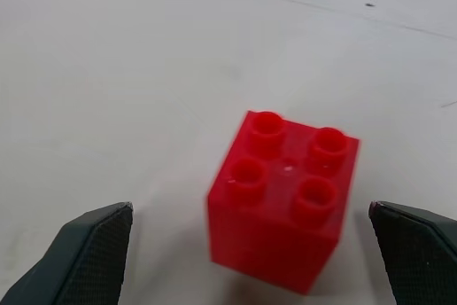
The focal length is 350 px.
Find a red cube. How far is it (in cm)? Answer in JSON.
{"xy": [277, 198], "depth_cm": 8.1}
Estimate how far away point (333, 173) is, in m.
0.085
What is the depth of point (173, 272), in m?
0.100
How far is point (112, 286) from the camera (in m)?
0.079
